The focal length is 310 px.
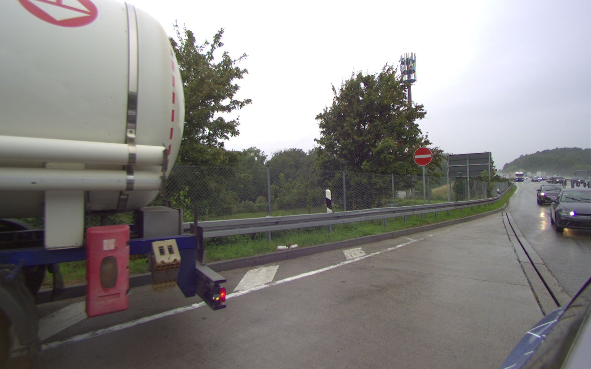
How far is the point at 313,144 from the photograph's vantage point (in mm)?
20339

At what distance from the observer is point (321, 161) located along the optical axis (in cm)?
1891

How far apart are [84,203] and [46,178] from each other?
34 centimetres

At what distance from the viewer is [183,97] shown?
3016mm

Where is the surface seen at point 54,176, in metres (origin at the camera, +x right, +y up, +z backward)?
(-1.61, 0.03, -2.07)

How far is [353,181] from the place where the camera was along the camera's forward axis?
17.9m

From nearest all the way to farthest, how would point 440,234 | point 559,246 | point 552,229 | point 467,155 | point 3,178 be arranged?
point 3,178, point 559,246, point 440,234, point 552,229, point 467,155

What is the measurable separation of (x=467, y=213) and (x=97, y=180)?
15306 mm

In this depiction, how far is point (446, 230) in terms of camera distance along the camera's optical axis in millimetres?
10226

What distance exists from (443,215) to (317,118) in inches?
430

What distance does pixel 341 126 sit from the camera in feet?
64.5

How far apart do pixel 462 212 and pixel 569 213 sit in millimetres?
4530

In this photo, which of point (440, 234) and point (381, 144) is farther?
point (381, 144)

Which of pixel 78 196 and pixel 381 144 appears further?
pixel 381 144

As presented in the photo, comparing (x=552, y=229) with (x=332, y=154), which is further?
(x=332, y=154)

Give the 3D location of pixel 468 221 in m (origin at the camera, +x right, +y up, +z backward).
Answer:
(7.27, -1.60, -12.55)

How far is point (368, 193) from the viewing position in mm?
21602

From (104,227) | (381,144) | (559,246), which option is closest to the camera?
(104,227)

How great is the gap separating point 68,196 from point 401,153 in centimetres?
1955

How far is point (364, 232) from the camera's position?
8664 mm

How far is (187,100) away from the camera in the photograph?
3033mm

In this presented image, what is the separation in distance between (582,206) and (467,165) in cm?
2824

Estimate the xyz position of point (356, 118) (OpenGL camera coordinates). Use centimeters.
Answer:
(373, 346, -1760)
